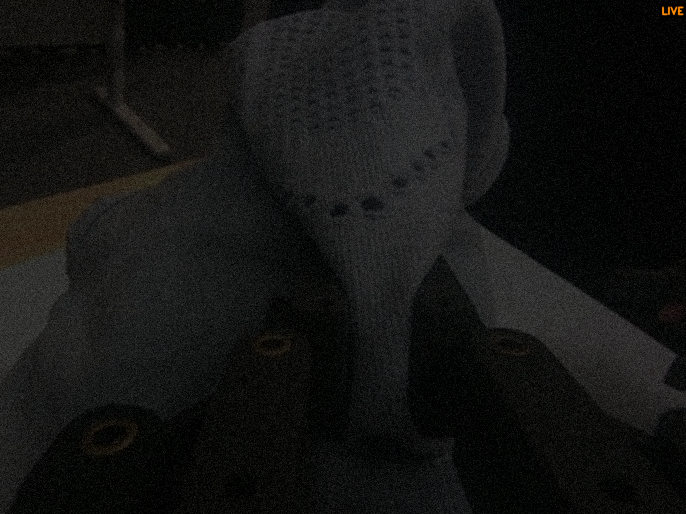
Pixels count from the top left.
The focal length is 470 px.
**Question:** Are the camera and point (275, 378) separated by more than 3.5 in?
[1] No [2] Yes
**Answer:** [1]

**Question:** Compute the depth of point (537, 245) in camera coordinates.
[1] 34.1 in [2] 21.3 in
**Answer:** [1]

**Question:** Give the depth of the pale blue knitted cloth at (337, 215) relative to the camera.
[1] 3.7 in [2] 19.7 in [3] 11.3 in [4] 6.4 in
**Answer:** [1]

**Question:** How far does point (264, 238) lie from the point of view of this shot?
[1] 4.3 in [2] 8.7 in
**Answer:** [1]

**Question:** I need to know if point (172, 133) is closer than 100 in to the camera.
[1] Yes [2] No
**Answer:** [1]

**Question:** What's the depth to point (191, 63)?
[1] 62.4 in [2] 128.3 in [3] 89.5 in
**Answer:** [3]

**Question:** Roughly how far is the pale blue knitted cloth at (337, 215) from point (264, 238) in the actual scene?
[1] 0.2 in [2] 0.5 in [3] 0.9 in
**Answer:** [3]

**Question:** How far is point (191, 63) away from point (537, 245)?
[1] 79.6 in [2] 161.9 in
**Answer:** [1]

